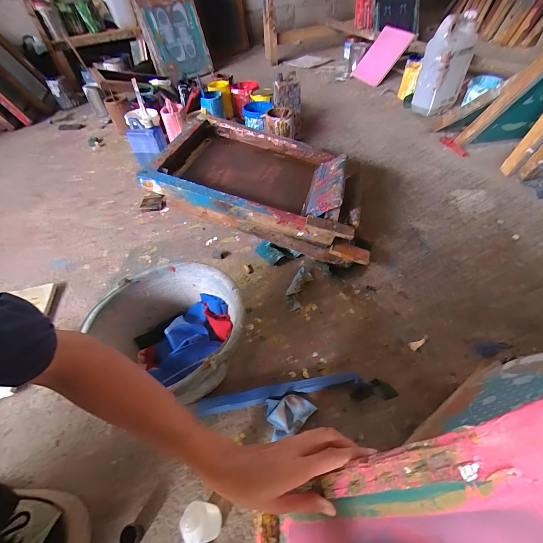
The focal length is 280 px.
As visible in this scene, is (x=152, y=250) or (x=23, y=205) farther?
(x=23, y=205)

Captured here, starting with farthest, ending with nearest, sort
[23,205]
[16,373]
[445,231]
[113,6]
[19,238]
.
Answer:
[113,6] → [23,205] → [19,238] → [445,231] → [16,373]

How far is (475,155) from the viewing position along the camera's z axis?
1017mm

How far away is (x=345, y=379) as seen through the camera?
0.496 metres

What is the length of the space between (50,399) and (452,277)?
888 millimetres

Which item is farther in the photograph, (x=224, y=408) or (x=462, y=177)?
(x=462, y=177)

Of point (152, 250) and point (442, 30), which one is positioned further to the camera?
point (442, 30)

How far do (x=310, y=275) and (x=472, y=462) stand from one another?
1.671 feet

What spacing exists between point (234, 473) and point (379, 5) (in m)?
2.634

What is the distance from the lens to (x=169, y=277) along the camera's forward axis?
0.525 m

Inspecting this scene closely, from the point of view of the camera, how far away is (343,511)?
0.923 ft

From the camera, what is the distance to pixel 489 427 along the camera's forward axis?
164mm

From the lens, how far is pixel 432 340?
54.6 centimetres

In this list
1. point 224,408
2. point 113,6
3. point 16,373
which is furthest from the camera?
point 113,6

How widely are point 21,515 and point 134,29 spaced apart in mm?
2424

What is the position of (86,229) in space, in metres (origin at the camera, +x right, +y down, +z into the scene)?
(-0.566, -0.130, 0.845)

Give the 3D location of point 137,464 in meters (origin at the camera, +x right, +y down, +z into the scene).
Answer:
(-0.216, 0.312, 0.445)

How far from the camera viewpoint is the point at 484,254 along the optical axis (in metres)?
0.694

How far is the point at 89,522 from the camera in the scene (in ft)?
1.282

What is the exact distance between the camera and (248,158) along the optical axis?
79.5 cm

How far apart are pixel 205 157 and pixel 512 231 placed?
0.847 m

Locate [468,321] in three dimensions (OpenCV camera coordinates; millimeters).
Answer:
(410, 103, 573)

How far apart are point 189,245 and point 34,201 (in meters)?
0.658
